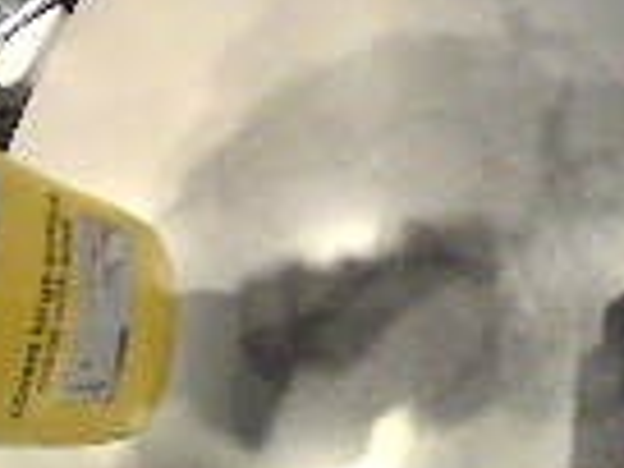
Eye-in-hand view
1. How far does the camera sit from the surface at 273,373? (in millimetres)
Looks like 128 millimetres.
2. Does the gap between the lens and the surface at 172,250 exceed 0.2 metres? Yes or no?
no
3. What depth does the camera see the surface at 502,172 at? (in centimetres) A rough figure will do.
The depth is 13 centimetres.
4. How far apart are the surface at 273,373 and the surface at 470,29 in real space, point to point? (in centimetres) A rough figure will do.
It's about 17 centimetres.
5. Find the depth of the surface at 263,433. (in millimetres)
Roughly 122 millimetres from the viewpoint.
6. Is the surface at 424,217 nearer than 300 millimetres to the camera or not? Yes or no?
yes
